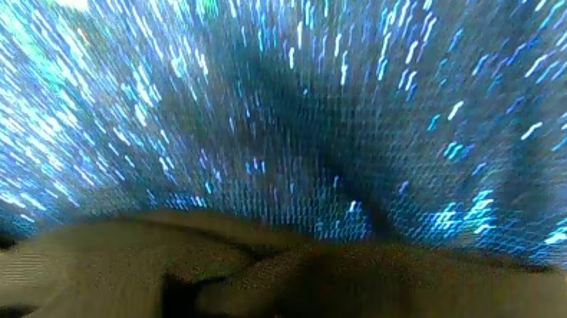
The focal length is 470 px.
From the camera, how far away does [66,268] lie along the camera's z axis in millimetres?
96

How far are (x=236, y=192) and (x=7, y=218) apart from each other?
0.177 feet

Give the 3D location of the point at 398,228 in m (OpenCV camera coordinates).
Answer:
(0.026, 0.016, 0.107)

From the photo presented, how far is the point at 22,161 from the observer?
0.100m

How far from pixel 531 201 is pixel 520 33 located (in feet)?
0.117

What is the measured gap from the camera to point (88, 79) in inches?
3.79

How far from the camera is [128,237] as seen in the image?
3.99 inches

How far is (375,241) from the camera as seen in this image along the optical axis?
10.9 centimetres

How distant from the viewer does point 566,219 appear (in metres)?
0.106

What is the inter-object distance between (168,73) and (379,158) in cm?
4.8

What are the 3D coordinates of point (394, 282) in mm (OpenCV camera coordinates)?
(24, 27, 104)

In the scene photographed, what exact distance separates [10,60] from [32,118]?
0.013 m

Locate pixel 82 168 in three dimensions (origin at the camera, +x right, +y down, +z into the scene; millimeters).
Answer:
(-45, 2, 101)

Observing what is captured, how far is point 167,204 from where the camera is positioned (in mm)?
106

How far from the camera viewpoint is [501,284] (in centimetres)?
10.7

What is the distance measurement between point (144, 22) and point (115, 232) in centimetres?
4.6

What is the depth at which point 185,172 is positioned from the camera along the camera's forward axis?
0.103 meters
